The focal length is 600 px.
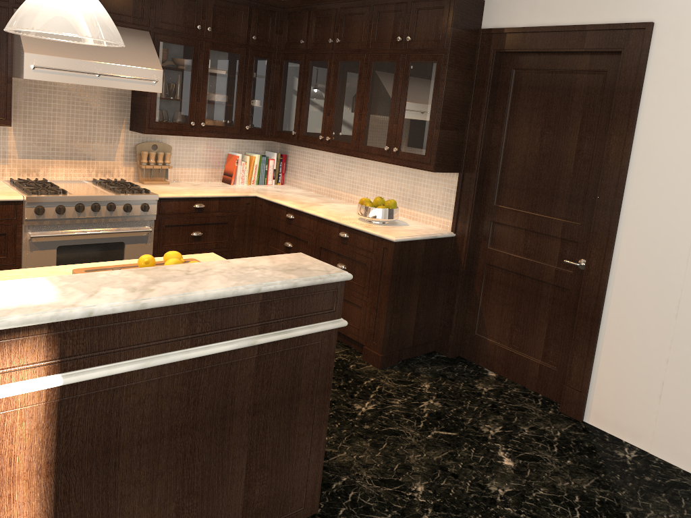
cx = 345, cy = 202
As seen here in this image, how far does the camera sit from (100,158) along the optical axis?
15.8 feet

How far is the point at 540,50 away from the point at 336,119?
1.70m

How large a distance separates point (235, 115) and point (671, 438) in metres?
3.94

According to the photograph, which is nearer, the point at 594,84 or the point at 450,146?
the point at 594,84

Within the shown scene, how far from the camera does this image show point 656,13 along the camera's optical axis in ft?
10.6

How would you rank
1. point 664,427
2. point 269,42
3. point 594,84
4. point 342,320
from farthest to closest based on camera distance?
point 269,42 → point 594,84 → point 664,427 → point 342,320

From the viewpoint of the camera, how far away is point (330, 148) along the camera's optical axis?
4.85 meters

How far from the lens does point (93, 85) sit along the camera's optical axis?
162 inches

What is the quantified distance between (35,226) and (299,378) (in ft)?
8.81

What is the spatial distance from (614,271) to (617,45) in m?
1.29

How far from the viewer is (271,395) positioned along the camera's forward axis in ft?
6.97

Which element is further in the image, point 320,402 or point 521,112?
point 521,112

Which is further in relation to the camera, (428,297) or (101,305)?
(428,297)

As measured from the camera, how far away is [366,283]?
412cm

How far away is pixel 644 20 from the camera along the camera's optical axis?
3.27 m

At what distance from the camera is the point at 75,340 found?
163 centimetres

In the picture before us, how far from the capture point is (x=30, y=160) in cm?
449

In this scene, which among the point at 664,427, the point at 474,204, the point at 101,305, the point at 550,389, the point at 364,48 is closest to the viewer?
the point at 101,305

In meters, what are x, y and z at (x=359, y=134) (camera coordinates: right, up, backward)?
(0.11, 0.52, -4.59)

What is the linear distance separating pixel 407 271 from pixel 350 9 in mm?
2095

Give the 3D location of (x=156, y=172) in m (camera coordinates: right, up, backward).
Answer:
(-1.61, 0.26, -5.09)

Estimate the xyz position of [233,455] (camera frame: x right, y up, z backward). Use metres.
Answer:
(-0.39, -0.88, -2.06)

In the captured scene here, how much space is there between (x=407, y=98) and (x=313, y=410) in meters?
2.53
